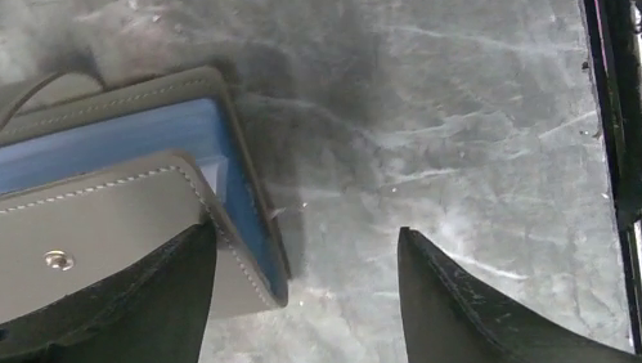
**Question:** Guess how far the spot at pixel 326,250 is from the lens. Measure in centimeters.
**Answer:** Its depth is about 18.8 cm.

**Question:** What's the camera depth reading for the spot at pixel 332,151? Measure in centimeters.
**Answer:** About 17.6 cm.

**Question:** Let me know the depth of the spot at pixel 156,237. Measure in centimeters.
**Answer:** Depth: 15.2 cm.

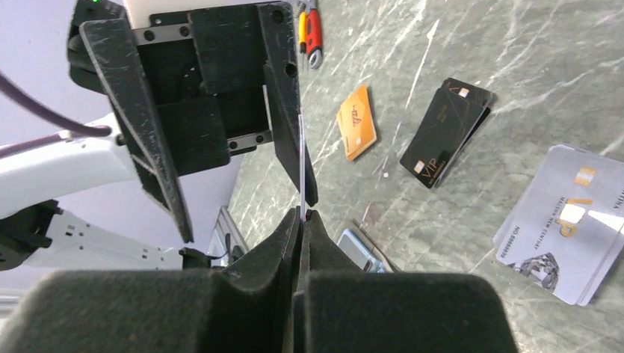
**Question:** Guess how far the spot at pixel 426,167 is from the lens. Measure in centimeters.
**Answer:** Its depth is about 30.9 cm.

**Question:** What's the camera depth reading for the spot at pixel 597,163? Measure in centimeters.
**Answer:** About 19.5 cm.

**Question:** Let me know the depth of the spot at pixel 536,176. Measure in centimeters.
**Answer:** Depth: 22.7 cm.

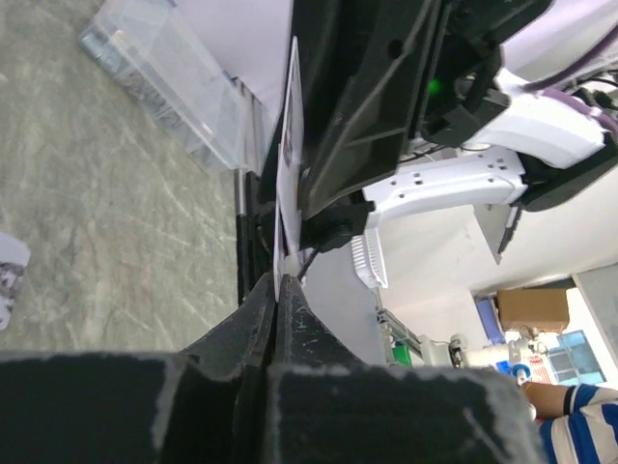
**Question:** Guess how far the spot at pixel 126,39 is from the lens. Measure in centimeters.
**Answer:** Its depth is about 37.8 cm.

**Question:** What's the camera depth reading for the spot at pixel 316,231? Measure in centimeters.
**Answer:** About 48.5 cm.

**Question:** Let me know the depth of the spot at pixel 200,23. Measure in centimeters.
**Answer:** Depth: 58.5 cm.

